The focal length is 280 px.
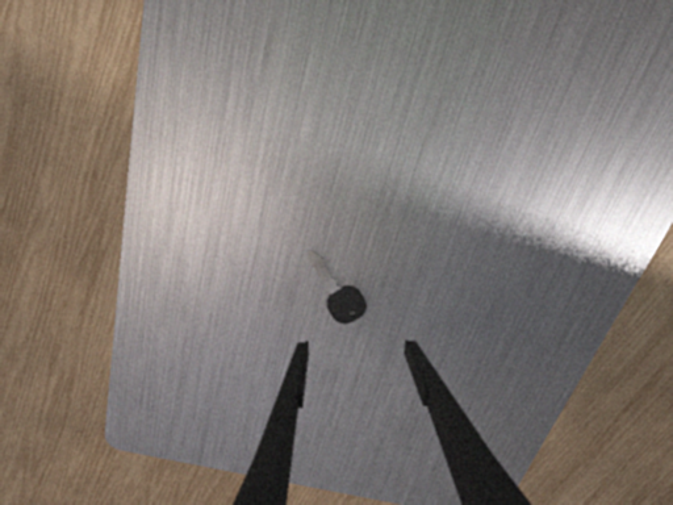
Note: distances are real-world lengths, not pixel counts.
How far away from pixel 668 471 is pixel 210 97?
0.452 metres

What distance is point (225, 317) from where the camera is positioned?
0.630ft

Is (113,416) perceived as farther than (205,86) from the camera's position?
Yes

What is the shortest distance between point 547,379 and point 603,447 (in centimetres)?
9.0

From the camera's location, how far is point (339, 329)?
0.642 feet

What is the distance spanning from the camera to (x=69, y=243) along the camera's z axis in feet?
0.582

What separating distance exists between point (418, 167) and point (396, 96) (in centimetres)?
4.2

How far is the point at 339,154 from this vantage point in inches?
6.54

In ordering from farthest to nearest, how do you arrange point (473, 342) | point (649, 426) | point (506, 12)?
1. point (649, 426)
2. point (473, 342)
3. point (506, 12)

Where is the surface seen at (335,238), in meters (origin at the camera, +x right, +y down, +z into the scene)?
(0.000, -0.009, 0.179)

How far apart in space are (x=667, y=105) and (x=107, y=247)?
351 millimetres

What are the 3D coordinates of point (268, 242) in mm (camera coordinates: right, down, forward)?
(-44, -6, 179)

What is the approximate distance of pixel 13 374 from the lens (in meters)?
0.201

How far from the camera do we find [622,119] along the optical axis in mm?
164

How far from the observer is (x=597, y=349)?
0.666ft

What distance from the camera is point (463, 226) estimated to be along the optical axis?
7.02 inches

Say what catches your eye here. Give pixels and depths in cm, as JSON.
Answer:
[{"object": "key", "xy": [338, 295], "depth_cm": 18.6}]

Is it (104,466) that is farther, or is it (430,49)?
(104,466)
